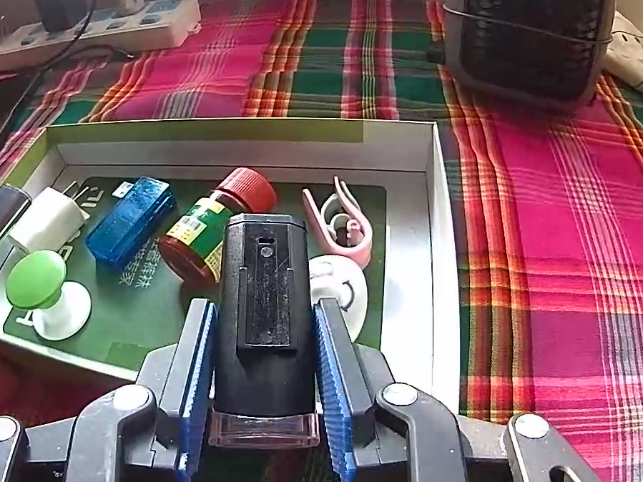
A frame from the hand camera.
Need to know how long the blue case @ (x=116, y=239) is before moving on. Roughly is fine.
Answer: Roughly 0.06m.
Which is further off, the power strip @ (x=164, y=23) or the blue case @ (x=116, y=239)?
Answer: It would be the power strip.
